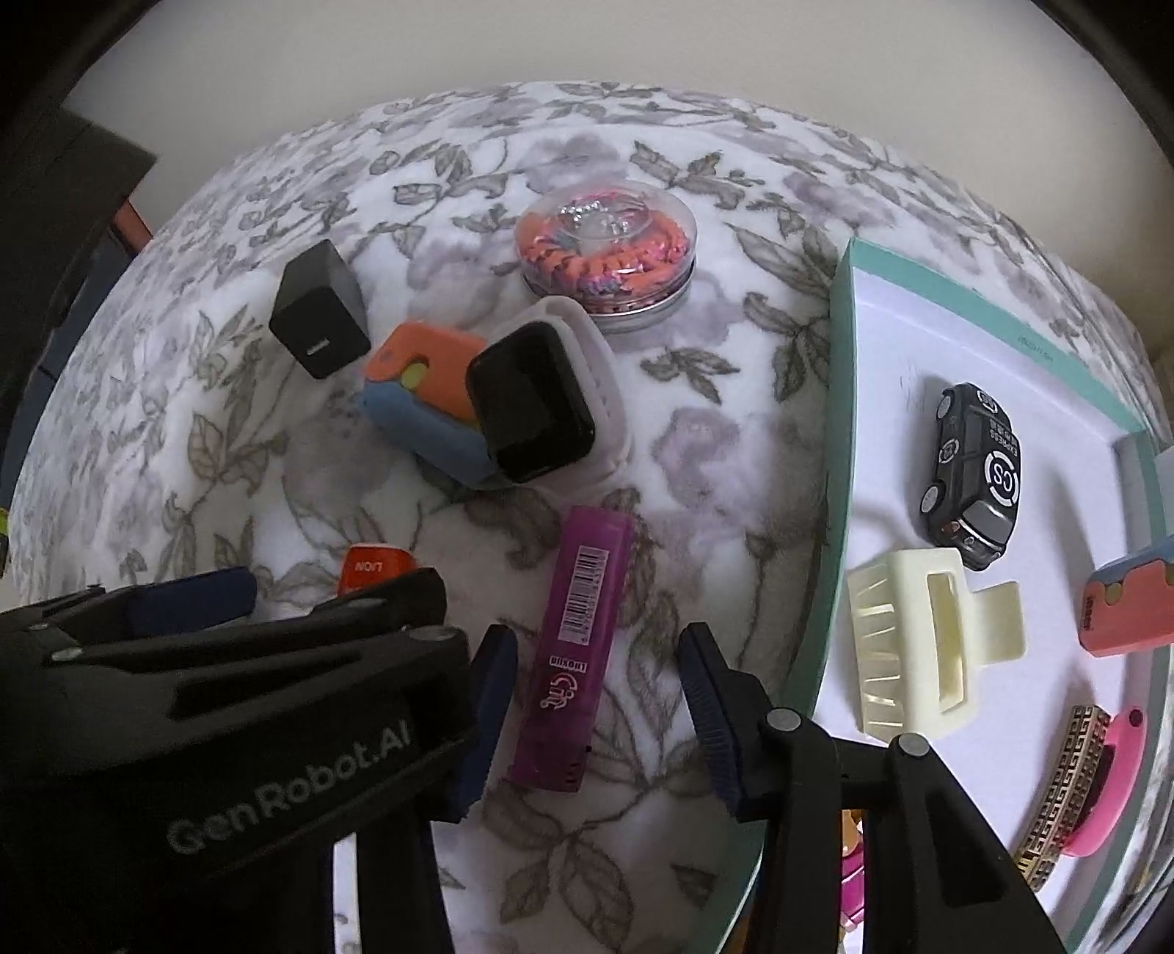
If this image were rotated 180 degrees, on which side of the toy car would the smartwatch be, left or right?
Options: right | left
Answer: right
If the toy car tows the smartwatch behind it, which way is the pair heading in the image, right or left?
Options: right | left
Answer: right
